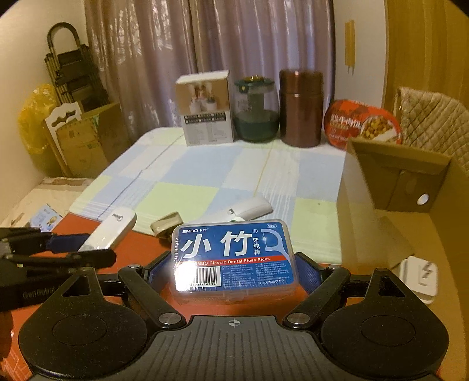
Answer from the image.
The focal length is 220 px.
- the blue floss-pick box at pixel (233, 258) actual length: 0.07m.
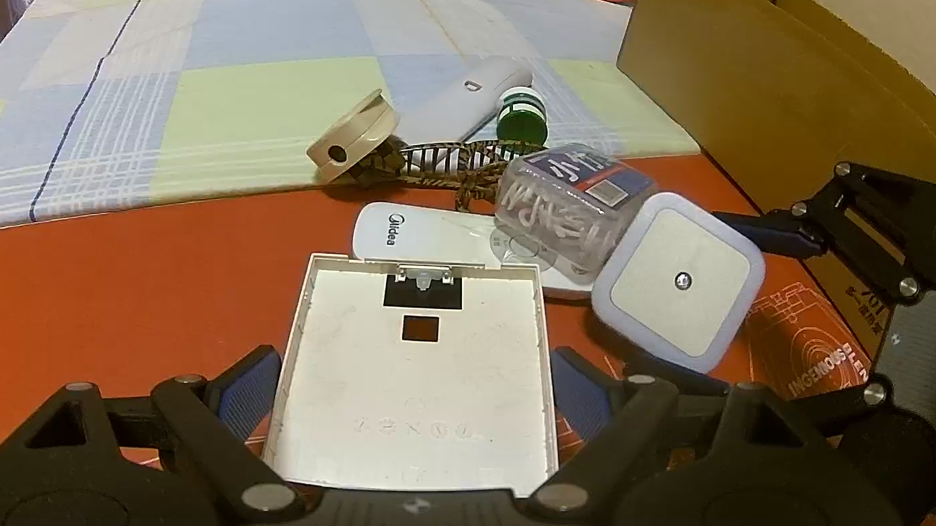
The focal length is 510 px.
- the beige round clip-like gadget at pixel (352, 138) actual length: 0.05m.
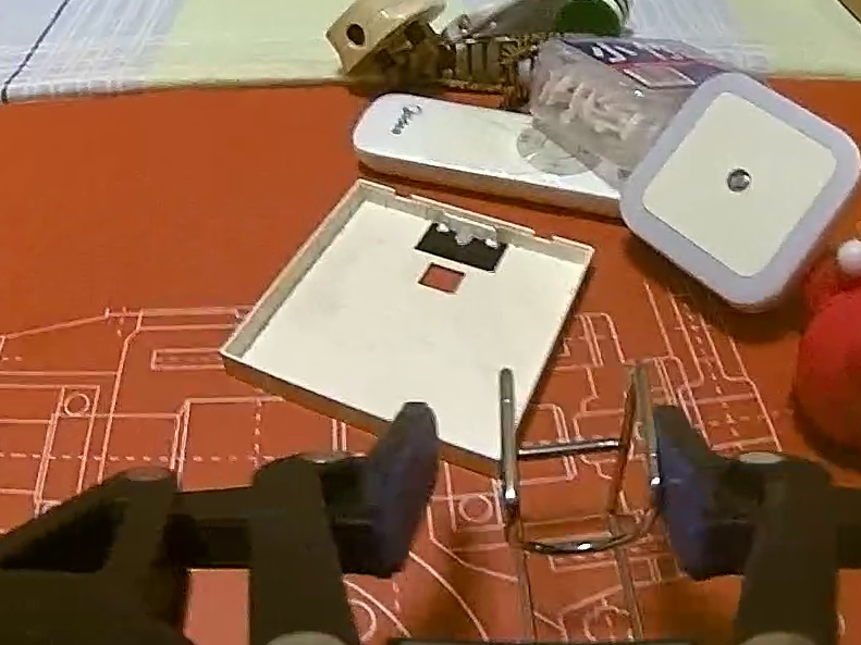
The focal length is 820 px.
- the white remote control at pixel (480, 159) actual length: 0.09m.
